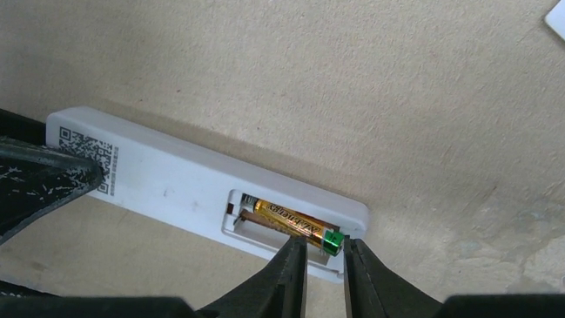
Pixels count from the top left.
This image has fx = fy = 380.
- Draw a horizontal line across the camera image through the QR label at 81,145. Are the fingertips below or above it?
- below
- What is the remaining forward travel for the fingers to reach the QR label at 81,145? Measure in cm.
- roughly 4.0 cm
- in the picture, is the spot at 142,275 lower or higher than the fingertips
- lower
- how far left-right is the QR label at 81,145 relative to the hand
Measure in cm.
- left: 10.7 cm
